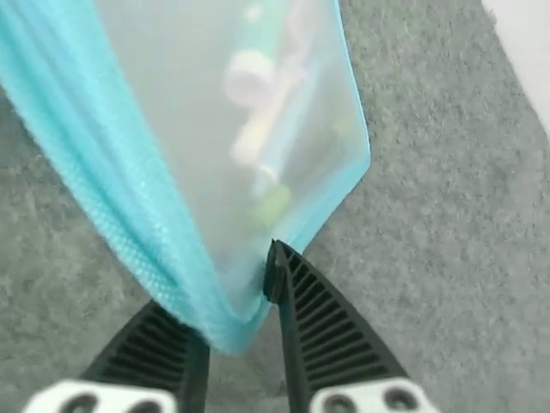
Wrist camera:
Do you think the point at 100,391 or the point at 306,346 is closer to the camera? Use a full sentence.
Comparing the point at 100,391 with the point at 306,346, the nearer to the camera is the point at 100,391.
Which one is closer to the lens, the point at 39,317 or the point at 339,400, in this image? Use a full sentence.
When the point at 39,317 and the point at 339,400 are compared by distance to the camera, the closer is the point at 339,400.
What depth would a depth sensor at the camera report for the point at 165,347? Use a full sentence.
From the viewpoint of this photo, the point at 165,347 is 9.0 cm away.
